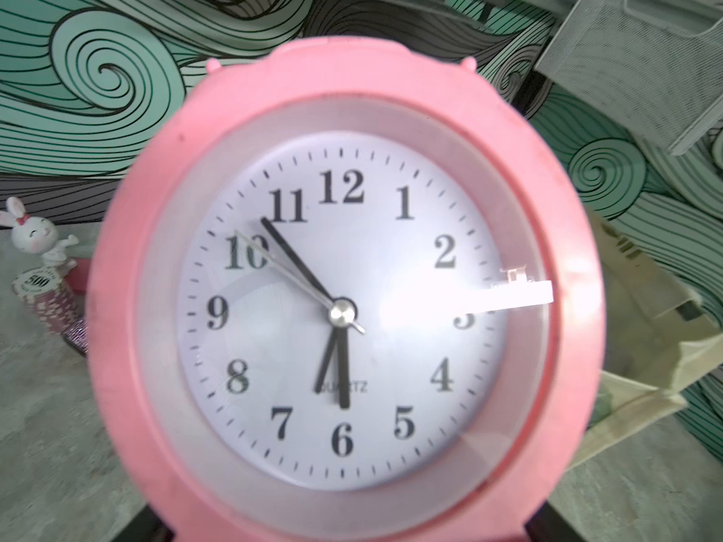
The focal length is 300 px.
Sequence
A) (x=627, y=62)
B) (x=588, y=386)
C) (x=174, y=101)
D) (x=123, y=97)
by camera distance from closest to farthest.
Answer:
(x=588, y=386) → (x=123, y=97) → (x=174, y=101) → (x=627, y=62)

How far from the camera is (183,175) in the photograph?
0.210 ft

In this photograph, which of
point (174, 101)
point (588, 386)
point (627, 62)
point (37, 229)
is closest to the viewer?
point (588, 386)

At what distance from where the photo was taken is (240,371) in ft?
0.234

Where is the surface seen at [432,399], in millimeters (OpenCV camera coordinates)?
(17, 29, 73)

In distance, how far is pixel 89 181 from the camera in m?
0.427

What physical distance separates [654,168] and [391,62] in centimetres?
71.3

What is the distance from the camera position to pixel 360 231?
7.7 cm

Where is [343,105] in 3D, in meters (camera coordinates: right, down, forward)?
(-0.004, -0.036, 0.072)

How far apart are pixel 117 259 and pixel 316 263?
0.042m

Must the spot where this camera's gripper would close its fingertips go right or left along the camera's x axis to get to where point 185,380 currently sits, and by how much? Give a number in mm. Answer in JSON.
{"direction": "left", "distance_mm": 36}

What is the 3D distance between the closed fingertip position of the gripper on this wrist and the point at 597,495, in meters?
0.476

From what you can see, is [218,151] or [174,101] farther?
[174,101]

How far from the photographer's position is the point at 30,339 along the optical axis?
1.036 ft

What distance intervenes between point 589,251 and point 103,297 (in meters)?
0.104

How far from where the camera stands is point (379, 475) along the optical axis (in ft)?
0.232

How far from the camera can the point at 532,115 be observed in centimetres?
71.0

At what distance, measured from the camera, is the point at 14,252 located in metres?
0.370

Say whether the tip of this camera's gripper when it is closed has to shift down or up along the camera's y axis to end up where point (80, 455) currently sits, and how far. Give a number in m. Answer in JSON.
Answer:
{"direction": "down", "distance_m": 0.113}

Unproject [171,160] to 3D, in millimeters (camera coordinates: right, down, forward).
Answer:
(-41, -22, 63)

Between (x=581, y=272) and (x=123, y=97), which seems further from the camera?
(x=123, y=97)

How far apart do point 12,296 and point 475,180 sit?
1.695 ft

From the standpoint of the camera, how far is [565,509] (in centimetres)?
37.1

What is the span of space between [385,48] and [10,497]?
1.377 ft

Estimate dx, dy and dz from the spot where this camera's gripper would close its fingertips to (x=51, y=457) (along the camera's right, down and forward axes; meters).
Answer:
(-0.283, 0.111, 0.168)

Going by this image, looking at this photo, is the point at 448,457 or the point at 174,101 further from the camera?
the point at 174,101

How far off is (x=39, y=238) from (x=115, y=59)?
221mm
